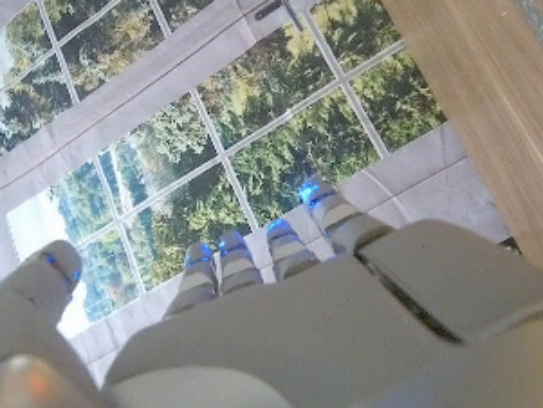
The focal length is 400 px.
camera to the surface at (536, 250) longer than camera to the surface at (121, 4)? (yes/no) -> no
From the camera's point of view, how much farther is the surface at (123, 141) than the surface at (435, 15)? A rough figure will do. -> approximately 8 in
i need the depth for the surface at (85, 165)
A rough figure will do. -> approximately 25 in
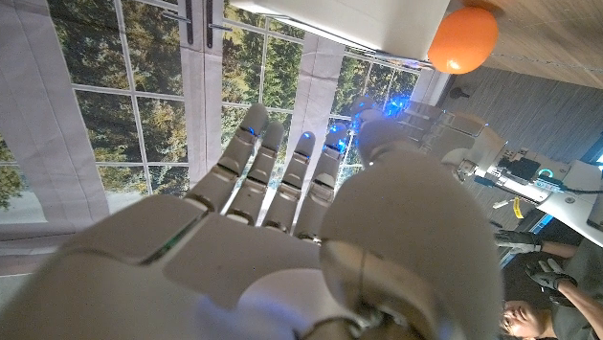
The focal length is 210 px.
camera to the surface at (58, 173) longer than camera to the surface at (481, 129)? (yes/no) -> yes
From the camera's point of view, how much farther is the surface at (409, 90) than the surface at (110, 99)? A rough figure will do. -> approximately 14 in
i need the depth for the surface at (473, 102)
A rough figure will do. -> approximately 61 in
